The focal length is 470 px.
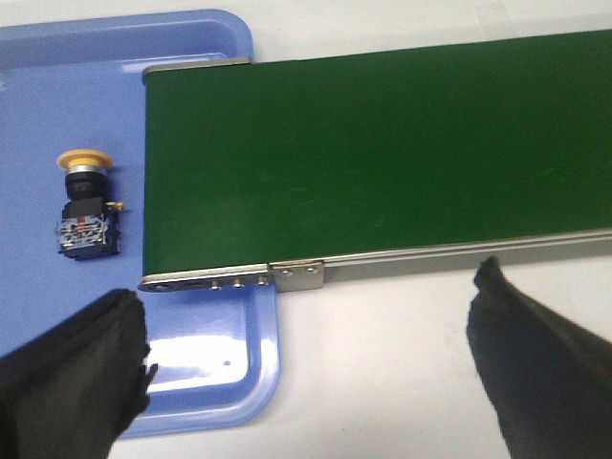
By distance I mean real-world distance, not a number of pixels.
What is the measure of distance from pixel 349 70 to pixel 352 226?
11.8cm

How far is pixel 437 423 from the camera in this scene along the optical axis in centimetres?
31.5

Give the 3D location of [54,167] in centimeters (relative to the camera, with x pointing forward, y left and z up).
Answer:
(38.8, 20.7, 3.3)

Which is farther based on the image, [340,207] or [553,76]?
[553,76]

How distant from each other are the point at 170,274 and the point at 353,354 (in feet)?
0.456

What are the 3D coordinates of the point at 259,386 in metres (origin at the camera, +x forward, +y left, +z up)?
(0.307, 0.031, -0.116)

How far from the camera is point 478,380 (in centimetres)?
32.4

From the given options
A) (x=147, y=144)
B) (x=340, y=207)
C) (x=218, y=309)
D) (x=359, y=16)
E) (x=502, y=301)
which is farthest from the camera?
(x=359, y=16)

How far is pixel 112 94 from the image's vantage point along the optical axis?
41.0 centimetres

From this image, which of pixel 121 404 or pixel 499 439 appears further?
pixel 499 439

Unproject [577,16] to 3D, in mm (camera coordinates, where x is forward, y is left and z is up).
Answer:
(436, -250, 177)

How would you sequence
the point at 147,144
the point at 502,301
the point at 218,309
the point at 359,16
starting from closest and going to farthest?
the point at 502,301
the point at 147,144
the point at 218,309
the point at 359,16

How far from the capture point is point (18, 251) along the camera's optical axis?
0.363 metres

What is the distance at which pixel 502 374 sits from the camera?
3.91 inches

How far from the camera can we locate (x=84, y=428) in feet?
0.279

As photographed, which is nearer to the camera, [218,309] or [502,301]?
[502,301]

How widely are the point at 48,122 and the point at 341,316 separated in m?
0.294

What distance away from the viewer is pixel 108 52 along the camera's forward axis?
0.414 metres

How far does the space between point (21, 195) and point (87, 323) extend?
0.346m

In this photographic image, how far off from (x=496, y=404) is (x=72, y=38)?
426 mm

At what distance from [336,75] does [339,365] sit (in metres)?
0.205

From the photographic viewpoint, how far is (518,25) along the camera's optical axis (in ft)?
1.425

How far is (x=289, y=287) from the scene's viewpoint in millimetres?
332
